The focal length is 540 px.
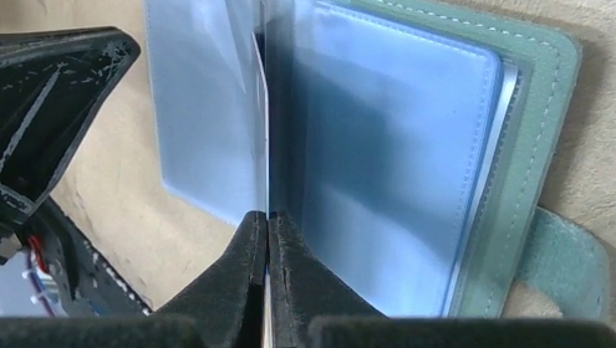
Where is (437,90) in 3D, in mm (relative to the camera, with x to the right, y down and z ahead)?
(31, -20, 131)

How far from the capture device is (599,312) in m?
0.127

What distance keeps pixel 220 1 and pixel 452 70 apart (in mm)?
82

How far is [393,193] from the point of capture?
0.501 ft

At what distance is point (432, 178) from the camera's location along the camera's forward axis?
14.2cm

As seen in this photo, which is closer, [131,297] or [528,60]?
[528,60]

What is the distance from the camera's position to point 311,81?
15.9cm

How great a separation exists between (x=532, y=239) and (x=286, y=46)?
3.38 inches

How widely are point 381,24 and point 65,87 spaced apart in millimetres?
135

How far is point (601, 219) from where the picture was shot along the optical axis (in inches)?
4.78

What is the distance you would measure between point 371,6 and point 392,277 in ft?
0.259

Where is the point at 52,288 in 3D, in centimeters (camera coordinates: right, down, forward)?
(-24.3, 11.0, 50.0)

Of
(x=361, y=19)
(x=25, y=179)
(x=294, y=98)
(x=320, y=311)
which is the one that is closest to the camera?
(x=320, y=311)

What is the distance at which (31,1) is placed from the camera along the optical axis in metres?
0.322

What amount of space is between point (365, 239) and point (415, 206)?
2.4 centimetres

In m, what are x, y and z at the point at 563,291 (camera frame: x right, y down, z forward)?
(0.060, 0.028, 0.132)

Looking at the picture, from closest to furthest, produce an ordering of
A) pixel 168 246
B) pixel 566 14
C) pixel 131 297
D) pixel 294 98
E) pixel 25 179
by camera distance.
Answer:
1. pixel 566 14
2. pixel 294 98
3. pixel 25 179
4. pixel 168 246
5. pixel 131 297

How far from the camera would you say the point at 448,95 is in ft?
0.424

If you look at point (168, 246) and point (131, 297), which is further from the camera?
point (131, 297)

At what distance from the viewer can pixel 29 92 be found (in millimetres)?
196

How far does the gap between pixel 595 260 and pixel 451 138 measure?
4.2 cm

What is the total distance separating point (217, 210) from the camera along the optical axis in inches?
8.55
